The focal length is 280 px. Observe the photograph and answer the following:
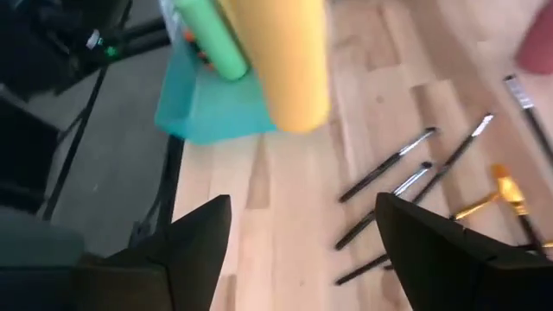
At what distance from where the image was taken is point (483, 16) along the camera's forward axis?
0.359 m

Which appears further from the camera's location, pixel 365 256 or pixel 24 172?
pixel 24 172

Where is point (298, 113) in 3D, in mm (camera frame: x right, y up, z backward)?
(10, 26, -175)

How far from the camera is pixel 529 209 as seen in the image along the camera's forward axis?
24.9 centimetres

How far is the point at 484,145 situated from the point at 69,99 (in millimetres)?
2667

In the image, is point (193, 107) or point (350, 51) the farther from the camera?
point (193, 107)

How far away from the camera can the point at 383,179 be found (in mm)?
301

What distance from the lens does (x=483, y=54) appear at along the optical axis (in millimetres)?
334

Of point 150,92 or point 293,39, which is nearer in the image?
point 293,39

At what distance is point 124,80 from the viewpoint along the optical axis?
6.689ft

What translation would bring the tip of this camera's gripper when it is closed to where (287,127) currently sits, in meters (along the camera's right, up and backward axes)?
(-0.007, 0.037, -0.080)

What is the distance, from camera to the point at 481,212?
0.259 meters

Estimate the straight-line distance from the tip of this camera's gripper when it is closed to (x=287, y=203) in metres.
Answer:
0.215

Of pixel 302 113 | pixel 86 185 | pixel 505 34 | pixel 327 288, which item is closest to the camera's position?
pixel 302 113

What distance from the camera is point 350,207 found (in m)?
0.298

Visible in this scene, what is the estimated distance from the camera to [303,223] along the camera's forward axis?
0.305 meters

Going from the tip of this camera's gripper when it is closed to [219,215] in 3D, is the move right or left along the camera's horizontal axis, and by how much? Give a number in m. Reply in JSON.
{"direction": "left", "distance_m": 0.031}

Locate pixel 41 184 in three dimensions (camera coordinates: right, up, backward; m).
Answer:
(-1.499, -0.182, -1.723)

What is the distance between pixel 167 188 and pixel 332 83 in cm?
26.8

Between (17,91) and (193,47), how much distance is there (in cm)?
278.8

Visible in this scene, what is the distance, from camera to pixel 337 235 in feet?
0.946

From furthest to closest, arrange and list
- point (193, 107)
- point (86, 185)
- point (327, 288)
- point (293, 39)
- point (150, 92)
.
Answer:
point (150, 92) → point (86, 185) → point (193, 107) → point (327, 288) → point (293, 39)

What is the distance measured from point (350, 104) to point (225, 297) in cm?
26.9

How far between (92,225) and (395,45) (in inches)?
67.25

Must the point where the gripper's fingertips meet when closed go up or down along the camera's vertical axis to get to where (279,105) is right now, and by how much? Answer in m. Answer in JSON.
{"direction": "up", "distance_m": 0.049}

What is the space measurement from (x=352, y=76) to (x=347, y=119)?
0.070 m

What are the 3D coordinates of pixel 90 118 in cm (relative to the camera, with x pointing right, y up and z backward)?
(-135.1, 25.7, -194.8)
